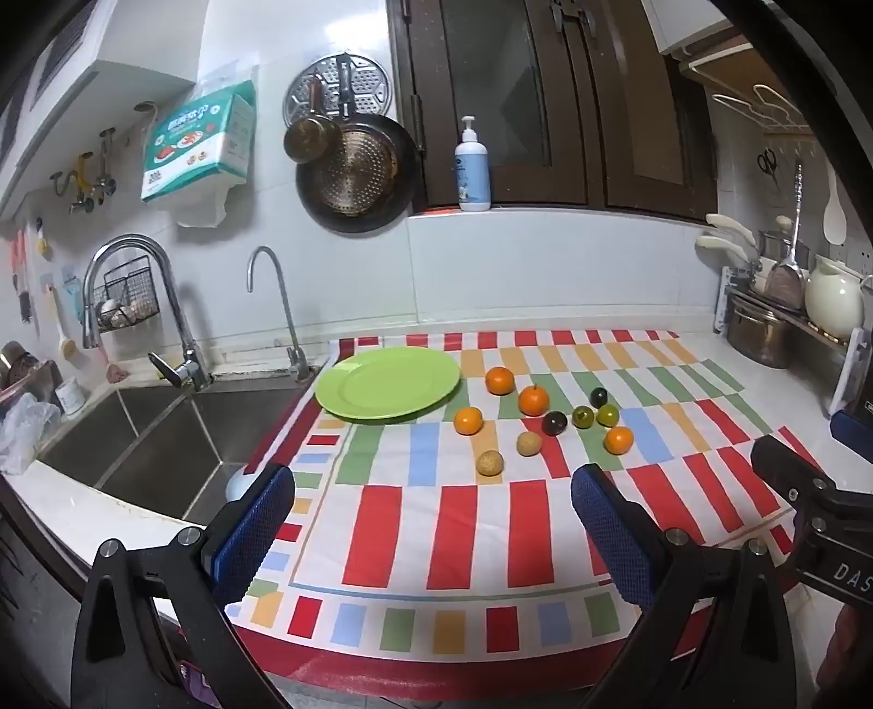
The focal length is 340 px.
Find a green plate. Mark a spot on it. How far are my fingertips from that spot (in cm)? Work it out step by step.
Where the fingertips would meet: pixel (432, 457), depth ≈ 13.1 cm
Green plate: pixel (389, 382), depth ≈ 51.8 cm
Forward = object depth - fingertip depth = 51.8 - 13.1 = 38.7 cm
Right of the fingertips ≈ -6.7 cm
Down from the fingertips ≈ -1.6 cm
Straight-line distance = √(forward² + right² + down²) = √(38.7² + (-6.7)² + (-1.6)²) = 39.3 cm
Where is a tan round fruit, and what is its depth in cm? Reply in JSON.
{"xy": [489, 463], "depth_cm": 32.1}
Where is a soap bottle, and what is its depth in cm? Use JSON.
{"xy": [471, 156], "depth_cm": 50.2}
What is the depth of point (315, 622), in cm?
19.0
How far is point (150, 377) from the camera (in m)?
0.678
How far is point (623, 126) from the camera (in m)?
0.489
